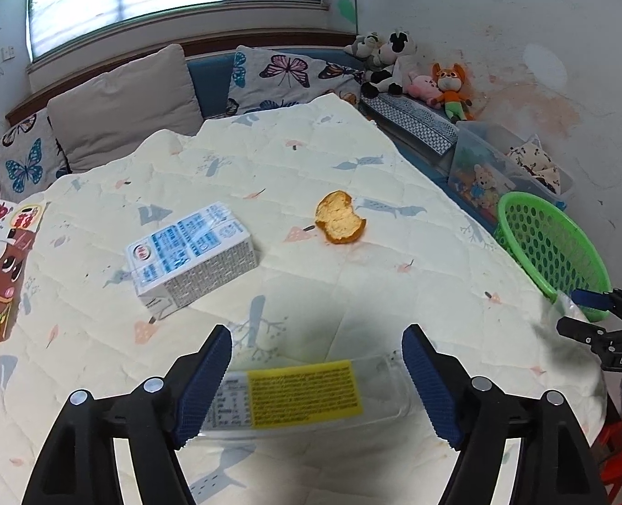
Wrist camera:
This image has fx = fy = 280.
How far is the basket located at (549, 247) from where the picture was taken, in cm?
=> 41.7 centimetres
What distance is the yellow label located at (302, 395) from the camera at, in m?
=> 0.140 metres
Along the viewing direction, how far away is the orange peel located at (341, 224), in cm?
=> 28.3 centimetres
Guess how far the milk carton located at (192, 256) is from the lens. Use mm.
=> 214 millimetres
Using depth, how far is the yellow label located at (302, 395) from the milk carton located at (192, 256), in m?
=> 0.139 metres
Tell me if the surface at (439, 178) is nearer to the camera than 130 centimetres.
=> yes
